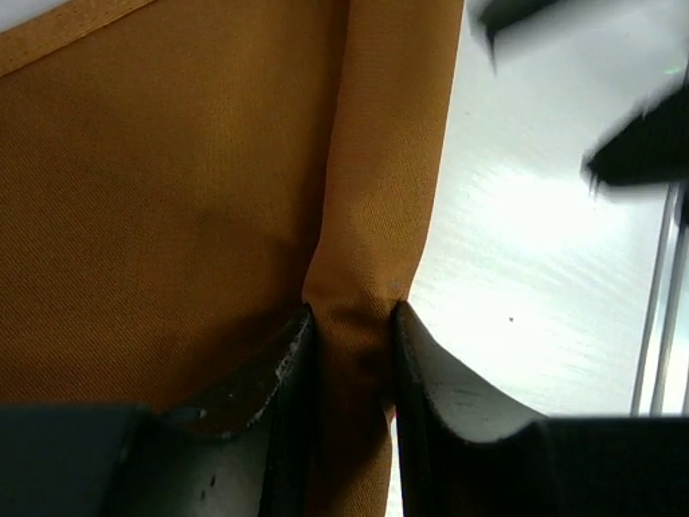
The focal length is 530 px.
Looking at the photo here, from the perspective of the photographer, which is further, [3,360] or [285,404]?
[3,360]

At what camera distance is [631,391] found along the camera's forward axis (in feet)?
0.789

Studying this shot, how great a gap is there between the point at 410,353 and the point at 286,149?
73 mm

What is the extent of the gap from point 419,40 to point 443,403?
0.109m

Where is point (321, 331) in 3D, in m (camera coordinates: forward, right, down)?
(0.140, -0.006, 0.019)

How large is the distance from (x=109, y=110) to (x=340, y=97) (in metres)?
0.062

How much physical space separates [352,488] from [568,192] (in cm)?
15.2

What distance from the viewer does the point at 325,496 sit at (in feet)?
0.446

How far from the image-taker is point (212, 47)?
0.139 meters

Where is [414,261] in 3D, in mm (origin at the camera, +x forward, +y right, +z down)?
(149, 20, 1)

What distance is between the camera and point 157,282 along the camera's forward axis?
0.432 ft

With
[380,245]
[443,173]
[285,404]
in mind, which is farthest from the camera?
[443,173]

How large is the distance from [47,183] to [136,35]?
0.043 meters

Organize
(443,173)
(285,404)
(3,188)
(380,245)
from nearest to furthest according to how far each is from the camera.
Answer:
(285,404), (3,188), (380,245), (443,173)

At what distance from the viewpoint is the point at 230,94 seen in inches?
5.58

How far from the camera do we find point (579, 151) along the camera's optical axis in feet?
0.735

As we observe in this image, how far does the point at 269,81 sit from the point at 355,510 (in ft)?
0.389

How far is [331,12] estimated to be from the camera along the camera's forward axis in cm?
15.9

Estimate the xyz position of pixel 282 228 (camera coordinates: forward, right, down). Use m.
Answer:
(0.149, -0.017, -0.008)

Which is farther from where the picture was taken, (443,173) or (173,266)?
(443,173)

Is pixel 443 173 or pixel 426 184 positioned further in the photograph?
pixel 443 173

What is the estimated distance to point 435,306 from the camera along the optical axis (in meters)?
0.180

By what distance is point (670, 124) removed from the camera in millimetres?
87
